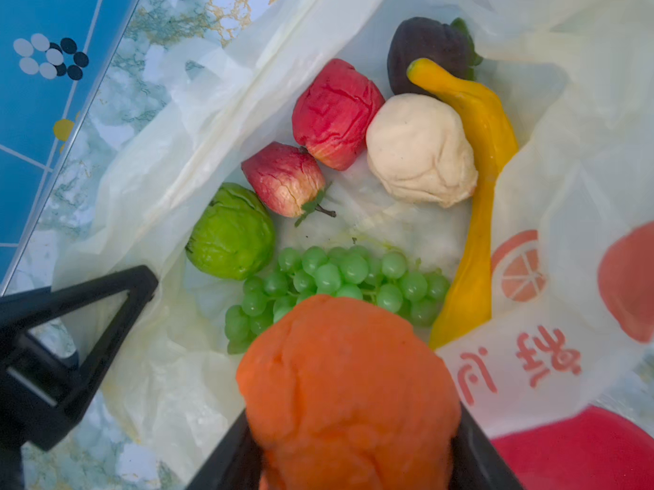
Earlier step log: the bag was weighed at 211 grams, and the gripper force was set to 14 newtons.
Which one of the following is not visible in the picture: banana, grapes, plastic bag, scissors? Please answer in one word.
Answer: Scissors
What depth does the camera see the spot at pixel [493, 455] at?
Answer: 78mm
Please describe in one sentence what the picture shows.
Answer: The picture shows a gripper holding a wrinkled orange object above an open white plastic bag that contains imitation fruits, including a banana and a bunch of green grapes.
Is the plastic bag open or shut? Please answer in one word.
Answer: Open
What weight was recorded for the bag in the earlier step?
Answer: The recorded weight of the bag was 211 grams.
